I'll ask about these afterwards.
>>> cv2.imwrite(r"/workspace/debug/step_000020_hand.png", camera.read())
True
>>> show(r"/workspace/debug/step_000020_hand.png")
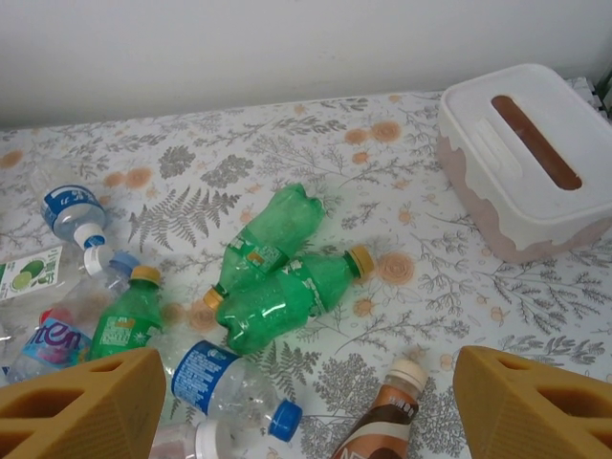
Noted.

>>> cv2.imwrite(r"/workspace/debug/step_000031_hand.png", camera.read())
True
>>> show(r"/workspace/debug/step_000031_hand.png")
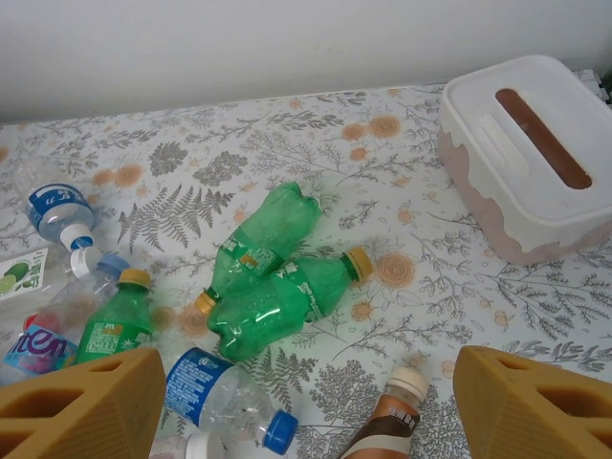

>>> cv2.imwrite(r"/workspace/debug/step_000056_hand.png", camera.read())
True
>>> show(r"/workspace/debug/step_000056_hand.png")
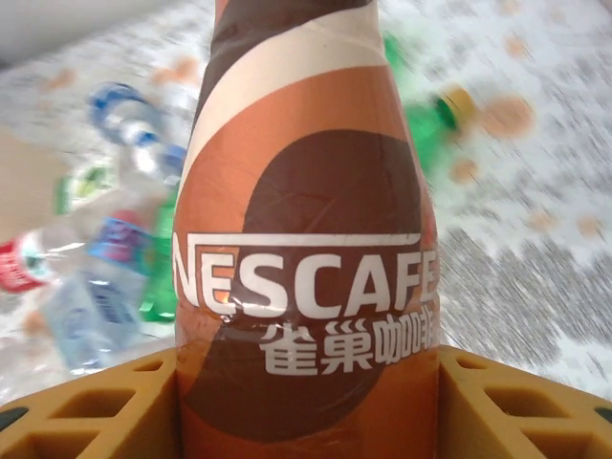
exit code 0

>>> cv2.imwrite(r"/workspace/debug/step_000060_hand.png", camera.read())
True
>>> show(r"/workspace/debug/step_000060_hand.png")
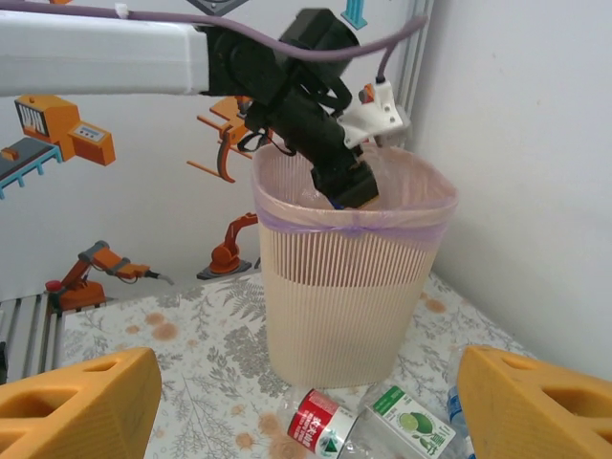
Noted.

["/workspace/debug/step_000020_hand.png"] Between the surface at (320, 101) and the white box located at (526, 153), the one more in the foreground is the white box located at (526, 153).
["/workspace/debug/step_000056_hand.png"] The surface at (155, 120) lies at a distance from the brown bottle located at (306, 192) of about 18 inches.
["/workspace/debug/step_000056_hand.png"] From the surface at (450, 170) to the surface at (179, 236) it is 11 inches.
